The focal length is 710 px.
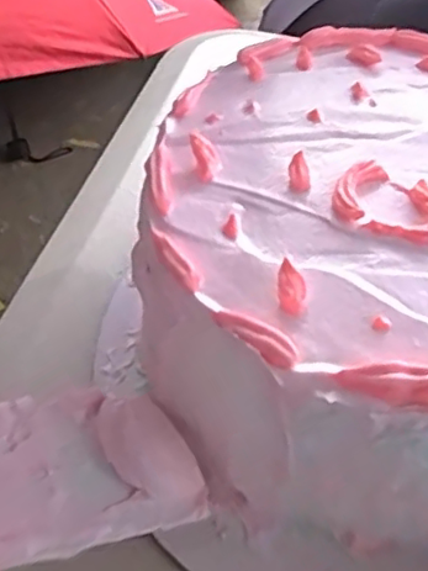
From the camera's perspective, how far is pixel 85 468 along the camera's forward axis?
21.4 centimetres

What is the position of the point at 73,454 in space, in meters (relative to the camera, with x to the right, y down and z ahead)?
(-0.040, 0.049, 0.216)

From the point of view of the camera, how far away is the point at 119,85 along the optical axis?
1.656 meters

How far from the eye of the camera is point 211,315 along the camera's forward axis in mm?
174

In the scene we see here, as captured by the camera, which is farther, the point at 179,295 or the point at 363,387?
the point at 179,295

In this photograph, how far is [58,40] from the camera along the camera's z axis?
1021 millimetres

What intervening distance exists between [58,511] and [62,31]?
0.945 metres

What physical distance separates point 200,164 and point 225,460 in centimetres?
8.9

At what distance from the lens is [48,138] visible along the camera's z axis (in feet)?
4.813

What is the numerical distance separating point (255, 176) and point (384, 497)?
94mm

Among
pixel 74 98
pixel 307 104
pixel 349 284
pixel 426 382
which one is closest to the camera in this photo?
pixel 426 382

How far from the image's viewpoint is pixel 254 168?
204mm

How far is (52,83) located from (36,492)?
57.66 inches

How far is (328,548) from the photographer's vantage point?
0.710 ft

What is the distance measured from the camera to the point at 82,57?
1.018 metres

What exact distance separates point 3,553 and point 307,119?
0.148 metres

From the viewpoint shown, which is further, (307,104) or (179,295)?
(307,104)

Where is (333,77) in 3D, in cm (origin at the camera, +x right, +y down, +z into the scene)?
(4.0, -7.0, 22.9)

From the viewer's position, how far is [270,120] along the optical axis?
0.709ft

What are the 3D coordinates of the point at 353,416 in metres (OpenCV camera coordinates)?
(0.032, 0.029, 0.161)

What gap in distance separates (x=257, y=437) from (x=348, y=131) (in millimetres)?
95

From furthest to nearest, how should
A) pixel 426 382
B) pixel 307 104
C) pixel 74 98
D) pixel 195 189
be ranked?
pixel 74 98 > pixel 307 104 > pixel 195 189 > pixel 426 382
